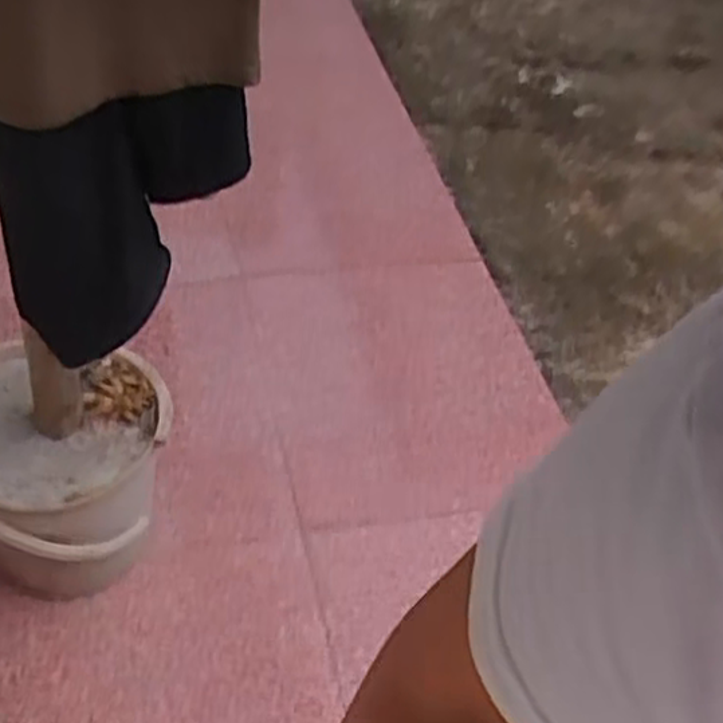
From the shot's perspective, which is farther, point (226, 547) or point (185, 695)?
point (226, 547)

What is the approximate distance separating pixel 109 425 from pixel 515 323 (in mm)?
1040

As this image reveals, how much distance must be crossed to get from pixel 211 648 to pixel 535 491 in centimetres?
109.5

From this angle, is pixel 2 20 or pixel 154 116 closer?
pixel 2 20

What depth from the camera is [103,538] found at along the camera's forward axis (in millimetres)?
1227

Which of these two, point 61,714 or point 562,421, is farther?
point 562,421

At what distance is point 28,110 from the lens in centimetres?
96.2

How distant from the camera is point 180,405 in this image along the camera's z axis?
1558mm

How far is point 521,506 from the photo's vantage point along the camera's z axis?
12.09 inches

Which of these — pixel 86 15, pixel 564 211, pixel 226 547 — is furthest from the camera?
pixel 564 211

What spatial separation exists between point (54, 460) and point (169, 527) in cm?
28.3

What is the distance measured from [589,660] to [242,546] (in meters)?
1.22

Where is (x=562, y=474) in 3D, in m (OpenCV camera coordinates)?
(0.058, 0.033, 0.289)

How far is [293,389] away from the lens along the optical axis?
1.65 m

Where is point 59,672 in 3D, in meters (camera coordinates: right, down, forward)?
(-0.397, 0.409, 1.285)

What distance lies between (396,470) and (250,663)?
1.457 feet

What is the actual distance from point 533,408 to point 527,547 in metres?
1.54

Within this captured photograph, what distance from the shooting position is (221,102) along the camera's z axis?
0.94m

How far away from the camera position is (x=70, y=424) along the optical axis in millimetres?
1216

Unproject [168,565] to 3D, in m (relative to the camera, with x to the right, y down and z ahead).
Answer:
(-0.275, 0.290, 1.397)

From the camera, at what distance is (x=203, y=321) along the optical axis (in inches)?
68.35

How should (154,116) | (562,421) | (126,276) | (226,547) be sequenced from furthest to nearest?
(562,421)
(226,547)
(126,276)
(154,116)

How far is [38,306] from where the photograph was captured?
3.373 ft
